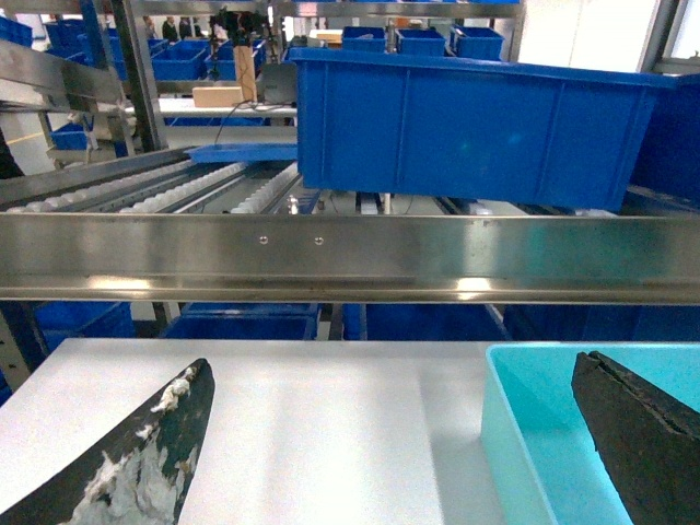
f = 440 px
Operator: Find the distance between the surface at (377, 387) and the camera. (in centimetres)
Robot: 49.8 centimetres
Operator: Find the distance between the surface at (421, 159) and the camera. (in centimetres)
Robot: 59.0 centimetres
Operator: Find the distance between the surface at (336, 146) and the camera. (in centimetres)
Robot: 58.6 centimetres
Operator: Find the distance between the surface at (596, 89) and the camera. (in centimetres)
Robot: 54.3 centimetres
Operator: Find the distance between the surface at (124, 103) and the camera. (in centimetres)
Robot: 111.0 centimetres
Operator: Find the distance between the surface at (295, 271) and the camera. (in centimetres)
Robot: 48.4 centimetres
